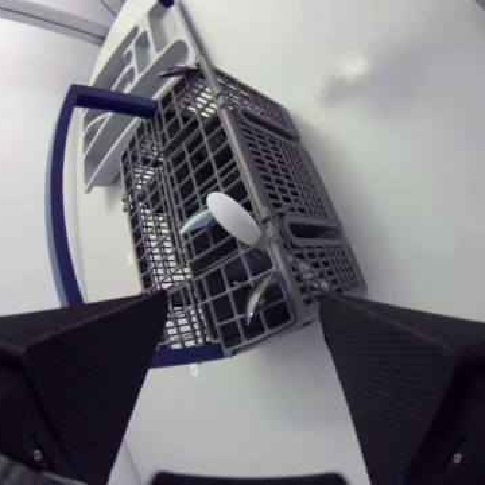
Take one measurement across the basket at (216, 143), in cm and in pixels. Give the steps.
Real span ≈ 17.5 cm
Opposite edges: (134, 241), (313, 167)
Apparent span = √((313 - 134)² + (241 - 167)²) = 194 px
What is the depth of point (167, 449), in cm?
42.3
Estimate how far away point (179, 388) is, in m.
0.403
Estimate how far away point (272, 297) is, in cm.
16.5
